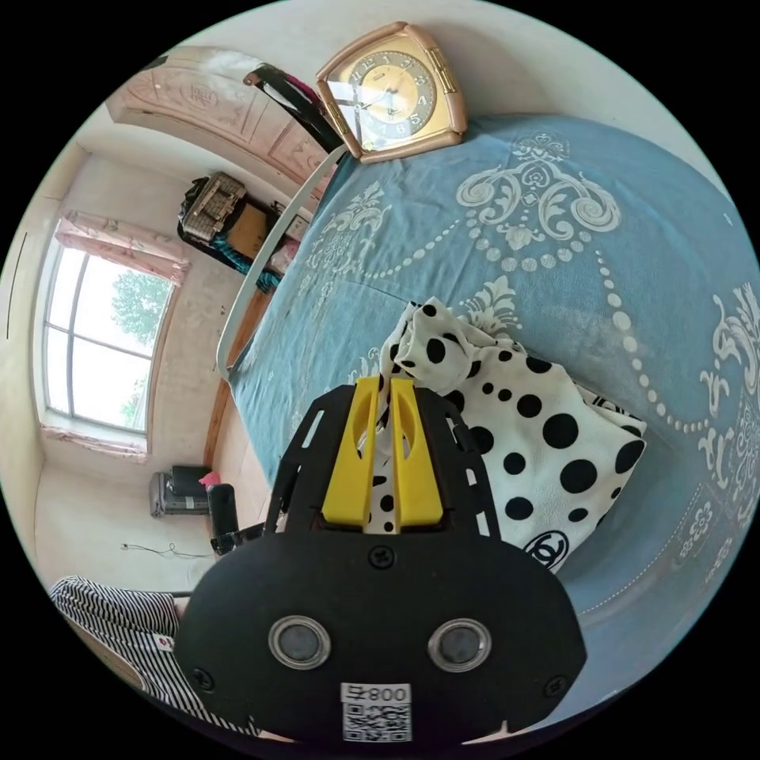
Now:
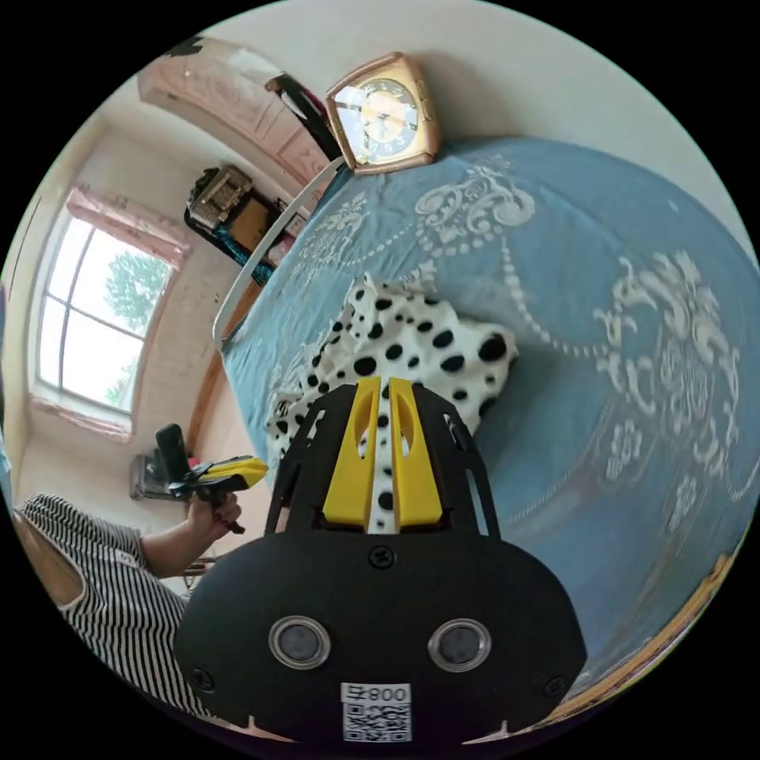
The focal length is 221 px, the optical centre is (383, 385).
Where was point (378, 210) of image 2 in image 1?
[404, 203]
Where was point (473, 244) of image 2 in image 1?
[558, 255]
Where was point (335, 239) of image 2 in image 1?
[350, 242]
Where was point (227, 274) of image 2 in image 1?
[230, 284]
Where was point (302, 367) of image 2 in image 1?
hidden
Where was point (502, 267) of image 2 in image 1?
[606, 298]
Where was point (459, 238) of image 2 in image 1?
[536, 245]
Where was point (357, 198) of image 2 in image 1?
[370, 190]
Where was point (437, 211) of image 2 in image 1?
[491, 203]
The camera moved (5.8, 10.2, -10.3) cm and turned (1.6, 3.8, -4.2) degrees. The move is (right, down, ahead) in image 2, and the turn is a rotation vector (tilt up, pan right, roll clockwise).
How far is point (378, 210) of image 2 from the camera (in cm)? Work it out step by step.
In image 1: (404, 203)
Lens distortion: too large to triangulate
Estimated depth ~ 48.6 cm
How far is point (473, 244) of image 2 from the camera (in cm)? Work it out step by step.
In image 1: (558, 255)
Lens distortion: too large to triangulate
Estimated depth ~ 30.7 cm
